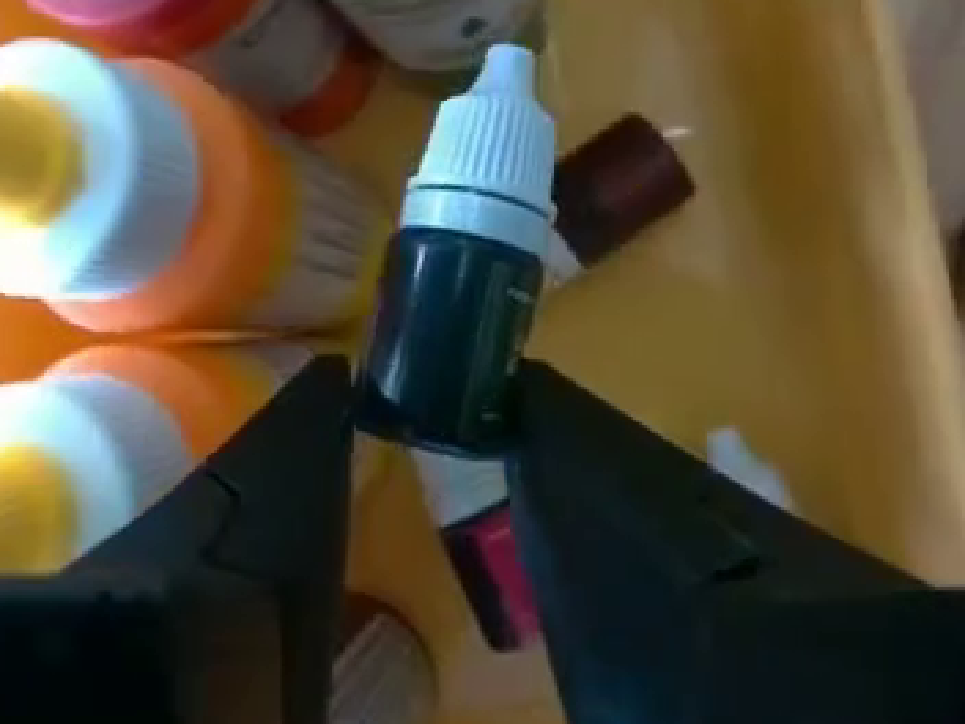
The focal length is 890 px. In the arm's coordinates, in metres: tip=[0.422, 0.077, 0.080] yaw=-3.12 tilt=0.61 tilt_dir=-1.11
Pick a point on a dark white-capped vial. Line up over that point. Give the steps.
Dark white-capped vial: at (459, 286)
Going straight down, the gripper lands at: (443, 406)
Gap right in the picture ≈ 0.006 m
Gap up in the picture ≈ 0.012 m
Picture right, in the arm's axes = (cos(yaw), sin(yaw)) = (cos(-3.12), sin(-3.12)) = (-1.000, -0.022)
Picture up, in the arm's axes = (-sin(yaw), cos(yaw)) = (0.022, -1.000)
Move = gap right × picture right + gap up × picture up = 0.006 × (-1.000, -0.022) + 0.012 × (0.022, -1.000) = (-0.006, -0.012) m
Target = tip + move = (0.422, 0.077) + (-0.006, -0.012) = (0.416, 0.065) m
Length of the move = √((-0.006)² + (-0.012)²) = 0.013 m
Lined up before moving (within 0.02 m)? 0.013 < 0.02, so yes
